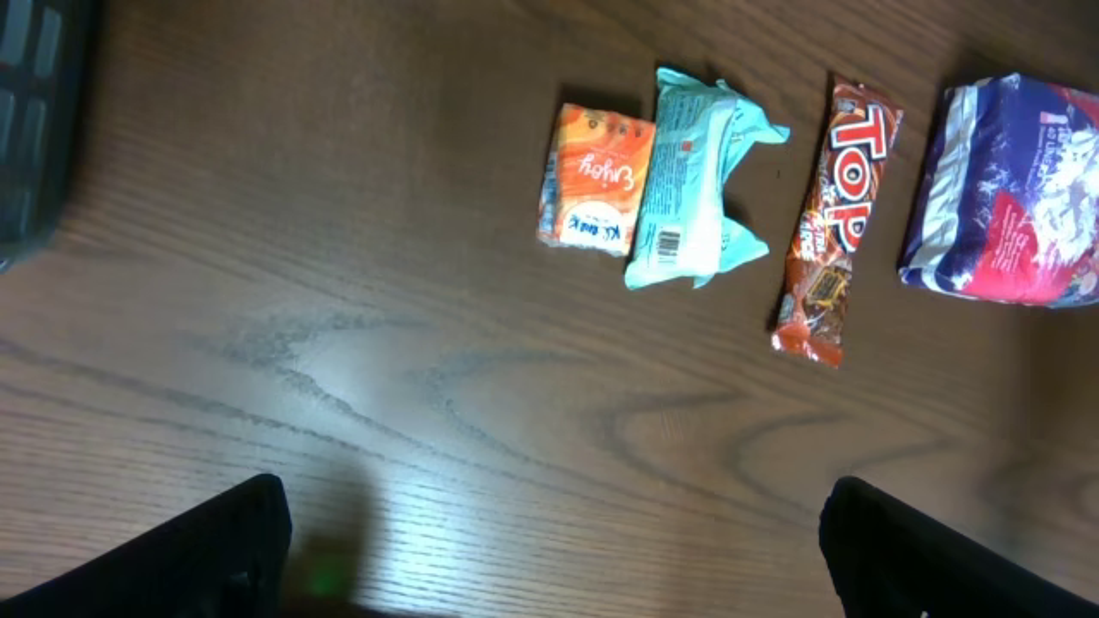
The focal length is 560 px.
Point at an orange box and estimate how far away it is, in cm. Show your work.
Position in the image: (598, 181)
Edges: (580, 248), (608, 110)
Size in pixels = √((608 - 580)² + (248 - 110)²) = 141 px
Real size ≈ 7.5 cm
Distance = focal length × real size / size in pixels = 560 × 7.5 / 141 = 29.8 cm
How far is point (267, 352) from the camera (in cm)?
30.9
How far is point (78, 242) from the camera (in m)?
0.280
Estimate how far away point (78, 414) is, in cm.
29.3
